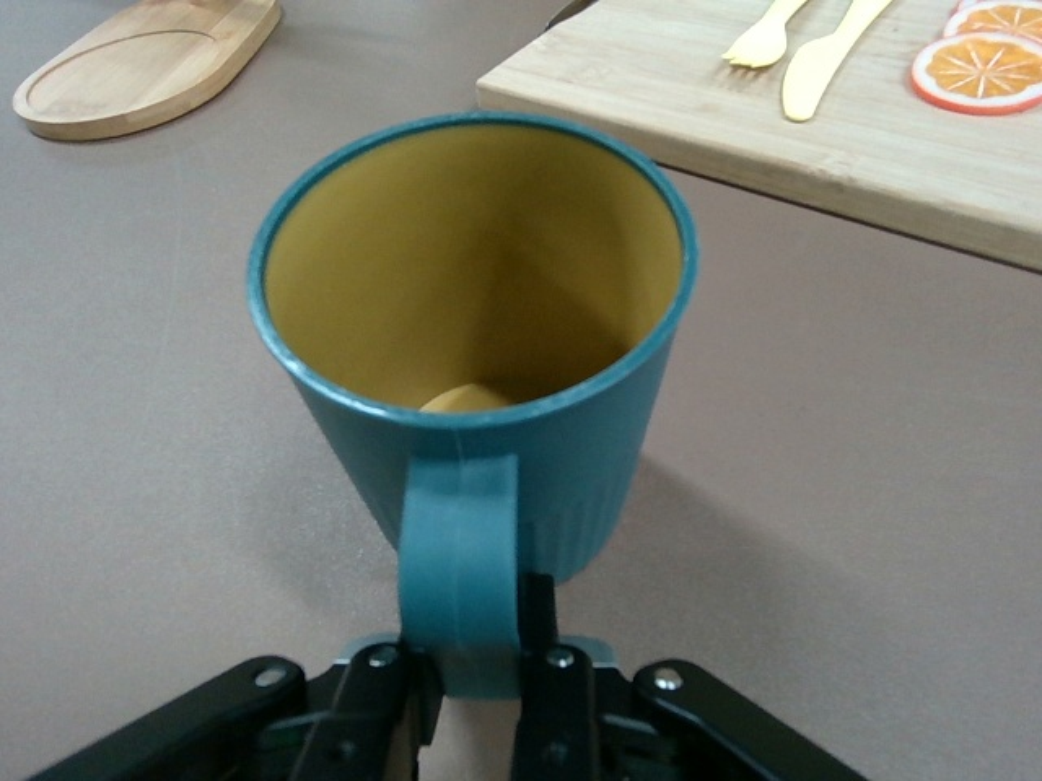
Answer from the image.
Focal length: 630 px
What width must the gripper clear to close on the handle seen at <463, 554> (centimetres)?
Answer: 1.7 cm
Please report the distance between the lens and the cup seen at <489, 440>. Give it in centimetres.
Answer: 9.5 cm
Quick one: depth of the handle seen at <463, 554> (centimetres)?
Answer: 9.2 cm
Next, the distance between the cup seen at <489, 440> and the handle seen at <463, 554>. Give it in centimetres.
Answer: 1.7 cm
